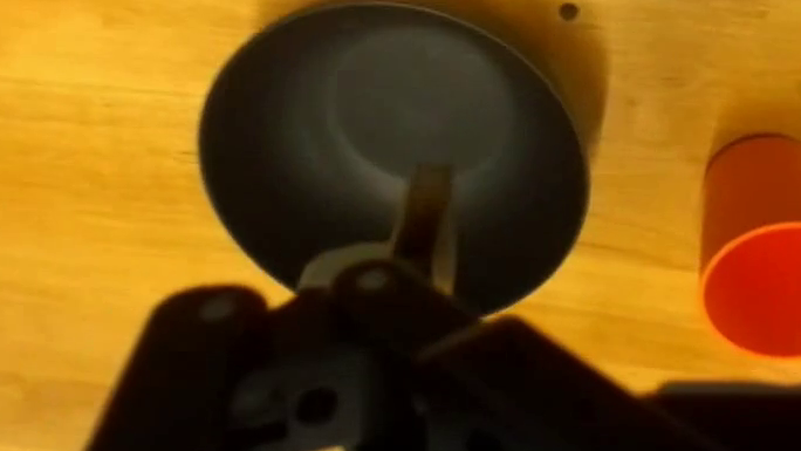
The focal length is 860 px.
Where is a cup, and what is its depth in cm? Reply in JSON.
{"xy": [792, 275], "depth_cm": 38.0}
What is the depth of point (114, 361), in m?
0.54
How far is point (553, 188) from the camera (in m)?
0.41
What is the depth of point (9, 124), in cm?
45.4
